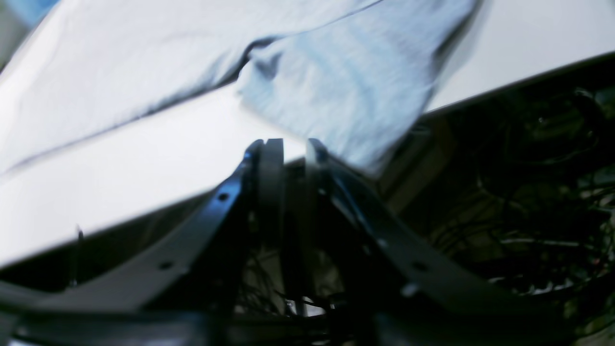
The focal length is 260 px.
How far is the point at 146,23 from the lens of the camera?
361mm

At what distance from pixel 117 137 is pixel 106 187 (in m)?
0.06

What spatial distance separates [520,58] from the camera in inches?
6.89

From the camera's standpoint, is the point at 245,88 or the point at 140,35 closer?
the point at 245,88

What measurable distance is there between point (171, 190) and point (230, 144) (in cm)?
5.8

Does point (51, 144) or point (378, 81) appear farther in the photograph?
point (51, 144)

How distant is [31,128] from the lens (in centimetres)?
31.7

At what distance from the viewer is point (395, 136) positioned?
174 millimetres

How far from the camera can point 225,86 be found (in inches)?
9.87

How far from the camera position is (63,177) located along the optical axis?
250mm

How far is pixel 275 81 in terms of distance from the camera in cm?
22.7

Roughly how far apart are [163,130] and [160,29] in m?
0.19

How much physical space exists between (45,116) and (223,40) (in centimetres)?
24.7

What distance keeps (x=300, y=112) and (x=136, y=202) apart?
15.0 centimetres

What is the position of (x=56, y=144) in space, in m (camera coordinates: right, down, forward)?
(-0.271, -0.031, 0.280)

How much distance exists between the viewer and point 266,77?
0.763 feet

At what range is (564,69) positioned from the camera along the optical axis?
0.545 feet

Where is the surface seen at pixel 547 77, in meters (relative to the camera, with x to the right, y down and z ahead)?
(0.155, -0.062, 0.169)

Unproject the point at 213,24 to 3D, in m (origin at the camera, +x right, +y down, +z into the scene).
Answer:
(-0.111, -0.173, 0.306)

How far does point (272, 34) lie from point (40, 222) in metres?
0.27

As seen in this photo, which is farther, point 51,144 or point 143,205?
point 51,144
